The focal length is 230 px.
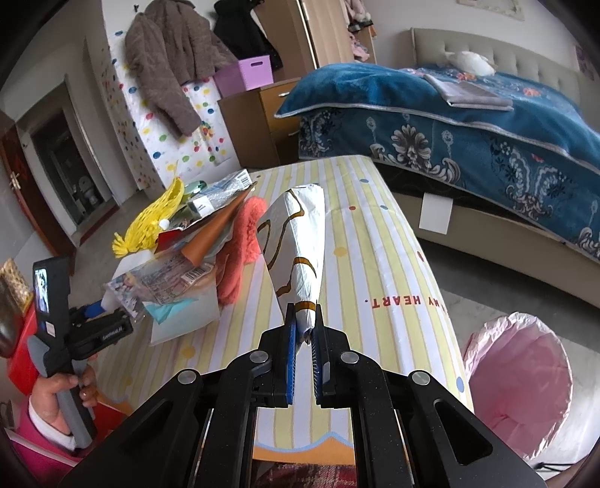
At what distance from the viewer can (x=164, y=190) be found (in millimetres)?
1312

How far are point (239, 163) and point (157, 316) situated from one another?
1.702 m

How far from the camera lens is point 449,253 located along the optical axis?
70.9 cm

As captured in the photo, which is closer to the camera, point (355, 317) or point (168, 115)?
point (355, 317)

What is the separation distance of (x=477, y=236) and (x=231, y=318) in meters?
0.600

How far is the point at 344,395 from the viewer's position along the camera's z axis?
6.2 cm

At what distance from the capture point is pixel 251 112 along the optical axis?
122.8 centimetres

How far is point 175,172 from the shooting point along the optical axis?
127.8 centimetres

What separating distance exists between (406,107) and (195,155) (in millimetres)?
1402

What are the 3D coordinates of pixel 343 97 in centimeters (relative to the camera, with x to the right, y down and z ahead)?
(8.8, -34.2, 41.4)

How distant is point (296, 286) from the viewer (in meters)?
0.111

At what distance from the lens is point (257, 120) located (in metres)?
1.257

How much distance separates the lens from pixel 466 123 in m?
0.303

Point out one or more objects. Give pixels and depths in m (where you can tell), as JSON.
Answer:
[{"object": "pink-lined bin", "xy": [525, 383]}, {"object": "blue blanket", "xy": [469, 124], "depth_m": 0.301}]

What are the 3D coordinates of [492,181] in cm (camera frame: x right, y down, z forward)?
(40.1, -15.5, 34.9)

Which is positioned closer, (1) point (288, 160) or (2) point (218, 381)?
(2) point (218, 381)

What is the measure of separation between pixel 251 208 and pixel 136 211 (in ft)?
7.201

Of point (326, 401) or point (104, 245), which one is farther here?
point (104, 245)
